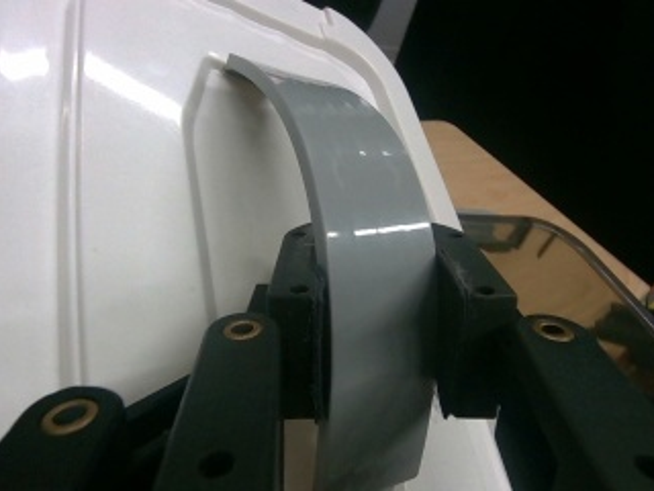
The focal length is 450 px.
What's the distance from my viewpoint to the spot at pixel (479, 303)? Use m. 0.074 m
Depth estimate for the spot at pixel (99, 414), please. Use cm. 5.6 cm
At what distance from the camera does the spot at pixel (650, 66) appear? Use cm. 67.7 cm
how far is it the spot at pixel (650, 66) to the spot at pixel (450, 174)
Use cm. 38.8 cm
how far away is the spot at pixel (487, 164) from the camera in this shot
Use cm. 65.8 cm
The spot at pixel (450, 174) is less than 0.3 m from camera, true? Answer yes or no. no
